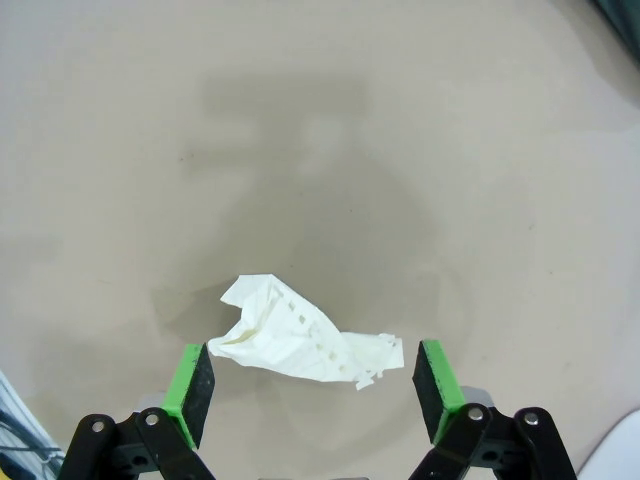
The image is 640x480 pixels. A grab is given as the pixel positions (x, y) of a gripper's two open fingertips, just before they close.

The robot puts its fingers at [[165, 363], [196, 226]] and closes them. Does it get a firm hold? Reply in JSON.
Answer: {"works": false, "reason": "misses"}

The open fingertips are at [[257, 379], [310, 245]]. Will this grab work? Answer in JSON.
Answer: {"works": true}

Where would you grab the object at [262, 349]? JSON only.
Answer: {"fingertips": [[270, 376], [321, 256]]}

